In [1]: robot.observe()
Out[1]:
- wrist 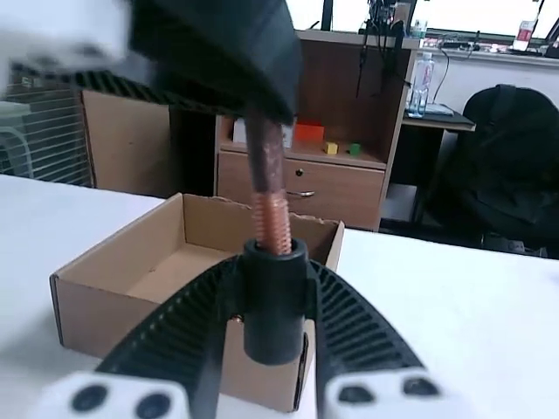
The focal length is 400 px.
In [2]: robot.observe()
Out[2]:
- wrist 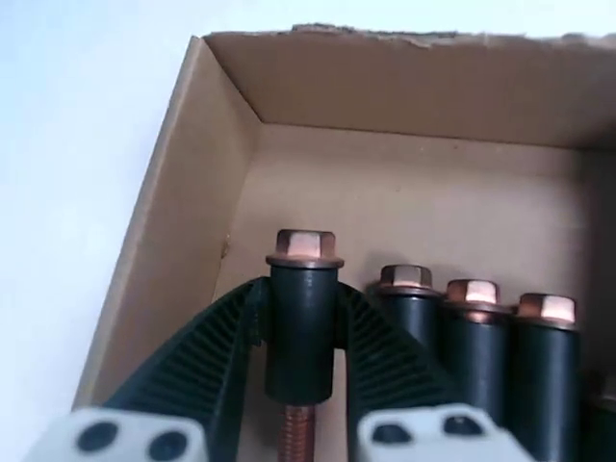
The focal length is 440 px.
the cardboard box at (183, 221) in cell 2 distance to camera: 18.0 cm
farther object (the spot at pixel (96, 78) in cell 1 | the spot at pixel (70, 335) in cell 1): The spot at pixel (70, 335) in cell 1
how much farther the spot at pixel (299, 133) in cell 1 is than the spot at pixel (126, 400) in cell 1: 102.6 cm
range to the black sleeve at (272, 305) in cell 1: 12.0 cm
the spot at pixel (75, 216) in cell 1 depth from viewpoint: 39.0 cm
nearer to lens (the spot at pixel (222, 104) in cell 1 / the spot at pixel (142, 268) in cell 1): The spot at pixel (222, 104) in cell 1
